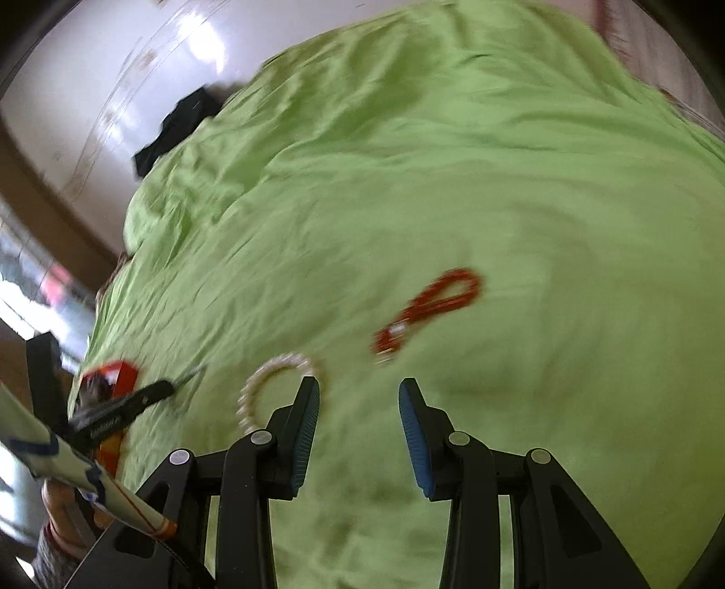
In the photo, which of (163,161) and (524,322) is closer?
(524,322)

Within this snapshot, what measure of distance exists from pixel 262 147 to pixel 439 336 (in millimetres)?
382

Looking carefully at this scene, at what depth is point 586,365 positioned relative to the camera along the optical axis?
0.317 feet

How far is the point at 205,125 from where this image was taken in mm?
379

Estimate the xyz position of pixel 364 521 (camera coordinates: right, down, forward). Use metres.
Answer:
(0.003, 0.102, 0.109)

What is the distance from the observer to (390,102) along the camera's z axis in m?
0.28

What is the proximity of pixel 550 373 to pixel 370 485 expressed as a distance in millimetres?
103

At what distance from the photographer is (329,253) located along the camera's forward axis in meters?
0.23

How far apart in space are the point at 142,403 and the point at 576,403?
0.31 metres

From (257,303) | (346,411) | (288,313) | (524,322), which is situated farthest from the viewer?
(257,303)

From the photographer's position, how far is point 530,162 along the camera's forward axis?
176mm

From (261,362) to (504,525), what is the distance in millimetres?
189

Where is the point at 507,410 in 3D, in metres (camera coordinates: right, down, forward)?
(0.069, 0.045, 0.110)

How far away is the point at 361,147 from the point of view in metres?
0.31

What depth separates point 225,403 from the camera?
0.19m

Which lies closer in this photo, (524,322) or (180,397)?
(524,322)

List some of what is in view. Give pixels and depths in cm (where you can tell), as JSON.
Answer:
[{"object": "dark garment", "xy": [177, 132], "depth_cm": 46.7}, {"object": "pearl bracelet", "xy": [272, 376]}, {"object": "red bracelet", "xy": [431, 308]}]

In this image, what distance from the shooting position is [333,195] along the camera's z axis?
0.29 metres
